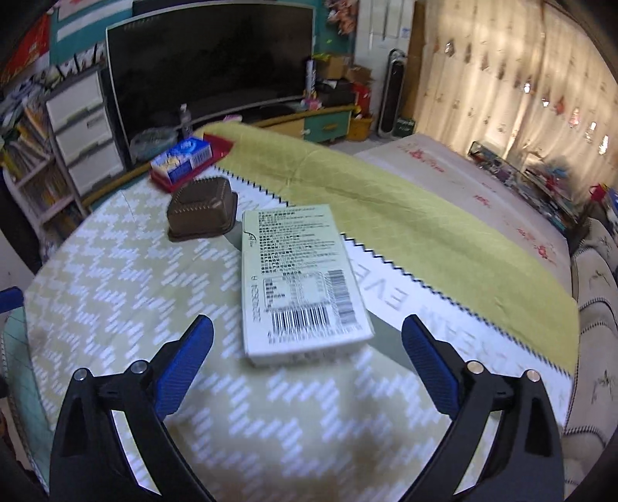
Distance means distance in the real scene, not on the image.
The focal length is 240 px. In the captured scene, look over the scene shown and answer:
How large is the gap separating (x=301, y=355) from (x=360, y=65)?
2476mm

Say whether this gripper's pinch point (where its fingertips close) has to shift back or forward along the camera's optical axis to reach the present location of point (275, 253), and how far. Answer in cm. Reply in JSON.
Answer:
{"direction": "forward", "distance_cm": 3.1}

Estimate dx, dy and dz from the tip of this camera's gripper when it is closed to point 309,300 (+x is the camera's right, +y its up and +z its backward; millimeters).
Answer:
(0, 8, -10)

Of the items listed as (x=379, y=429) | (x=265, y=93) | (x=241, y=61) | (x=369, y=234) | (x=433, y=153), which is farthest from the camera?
(x=433, y=153)

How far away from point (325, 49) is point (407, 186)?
2.25 m

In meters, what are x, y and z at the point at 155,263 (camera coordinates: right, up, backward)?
(-0.138, -0.010, -0.185)

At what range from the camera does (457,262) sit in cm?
18.7

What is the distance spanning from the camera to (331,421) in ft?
0.39

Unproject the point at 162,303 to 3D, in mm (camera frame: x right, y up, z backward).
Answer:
(-115, -41, -161)

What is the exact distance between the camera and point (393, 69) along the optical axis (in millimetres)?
1497

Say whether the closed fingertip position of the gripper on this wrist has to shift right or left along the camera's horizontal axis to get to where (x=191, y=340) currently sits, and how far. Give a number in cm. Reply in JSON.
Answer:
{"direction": "left", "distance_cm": 5.0}

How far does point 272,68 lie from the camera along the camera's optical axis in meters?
1.34

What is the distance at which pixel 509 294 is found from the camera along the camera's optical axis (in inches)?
6.37

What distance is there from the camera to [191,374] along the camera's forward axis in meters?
0.08

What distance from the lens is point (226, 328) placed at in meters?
0.15

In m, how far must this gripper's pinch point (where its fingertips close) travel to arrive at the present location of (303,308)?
0.008

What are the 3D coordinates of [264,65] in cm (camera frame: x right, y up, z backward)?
(-30.3, 133.4, -128.1)

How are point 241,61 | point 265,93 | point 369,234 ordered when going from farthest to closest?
1. point 265,93
2. point 241,61
3. point 369,234

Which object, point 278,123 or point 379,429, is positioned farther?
point 278,123

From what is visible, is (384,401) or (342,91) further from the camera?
(342,91)

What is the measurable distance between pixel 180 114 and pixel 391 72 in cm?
171.6

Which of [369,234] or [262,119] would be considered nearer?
[369,234]

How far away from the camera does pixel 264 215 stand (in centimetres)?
18.3

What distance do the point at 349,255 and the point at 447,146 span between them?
7.745 feet

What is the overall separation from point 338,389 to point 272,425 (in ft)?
0.16

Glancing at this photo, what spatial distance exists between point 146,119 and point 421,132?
255.2 cm

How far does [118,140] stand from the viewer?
0.90 metres
